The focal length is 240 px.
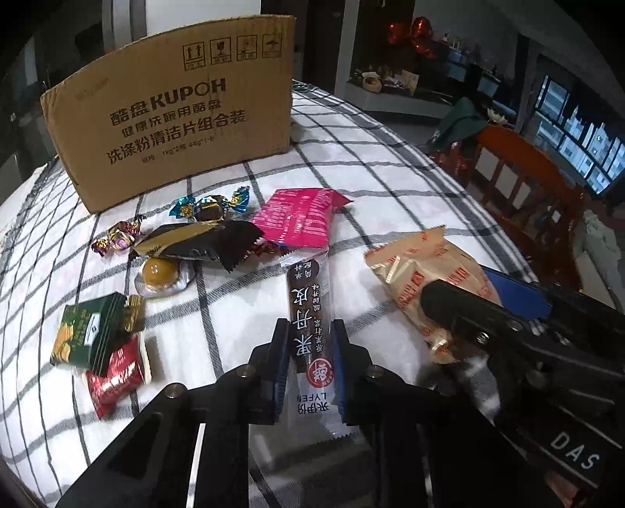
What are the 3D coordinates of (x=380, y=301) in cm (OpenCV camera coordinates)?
(4.5, 2.3, 14.8)

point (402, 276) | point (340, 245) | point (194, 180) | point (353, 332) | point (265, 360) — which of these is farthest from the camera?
point (194, 180)

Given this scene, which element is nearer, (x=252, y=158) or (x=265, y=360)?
(x=265, y=360)

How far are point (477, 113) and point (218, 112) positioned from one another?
0.45 metres

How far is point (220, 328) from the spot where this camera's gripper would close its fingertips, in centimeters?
5.2

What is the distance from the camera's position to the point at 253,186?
206 millimetres

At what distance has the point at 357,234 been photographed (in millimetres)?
179

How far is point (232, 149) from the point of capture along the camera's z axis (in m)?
0.21

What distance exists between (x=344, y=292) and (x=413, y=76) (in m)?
2.75

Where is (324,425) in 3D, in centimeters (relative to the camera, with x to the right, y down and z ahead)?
(0.8, 8.2, 10.4)

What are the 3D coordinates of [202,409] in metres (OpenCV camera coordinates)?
(-0.035, 0.047, 0.063)

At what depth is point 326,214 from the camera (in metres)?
0.15

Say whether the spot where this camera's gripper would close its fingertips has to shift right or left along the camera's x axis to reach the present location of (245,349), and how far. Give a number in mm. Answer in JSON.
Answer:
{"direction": "left", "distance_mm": 35}

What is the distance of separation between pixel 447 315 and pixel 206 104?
0.23m

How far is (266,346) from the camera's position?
9.8 centimetres

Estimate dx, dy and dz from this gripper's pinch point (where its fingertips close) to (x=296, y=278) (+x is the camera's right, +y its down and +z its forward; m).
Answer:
(-0.007, -0.028, 0.003)

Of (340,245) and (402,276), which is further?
(340,245)

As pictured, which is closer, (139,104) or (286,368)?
(286,368)

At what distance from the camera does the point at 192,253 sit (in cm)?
12.2

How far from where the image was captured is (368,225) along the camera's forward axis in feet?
0.61

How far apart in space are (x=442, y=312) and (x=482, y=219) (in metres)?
0.19

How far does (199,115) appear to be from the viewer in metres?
0.16

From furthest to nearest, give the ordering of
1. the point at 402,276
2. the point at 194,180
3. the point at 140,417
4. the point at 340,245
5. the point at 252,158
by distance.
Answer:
the point at 252,158 → the point at 194,180 → the point at 340,245 → the point at 402,276 → the point at 140,417

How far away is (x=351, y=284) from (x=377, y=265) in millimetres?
37

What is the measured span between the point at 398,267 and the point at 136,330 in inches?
6.24

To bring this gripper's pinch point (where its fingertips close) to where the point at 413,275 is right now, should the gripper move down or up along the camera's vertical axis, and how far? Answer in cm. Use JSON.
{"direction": "up", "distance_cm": 3.0}

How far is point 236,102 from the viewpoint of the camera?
0.17 meters
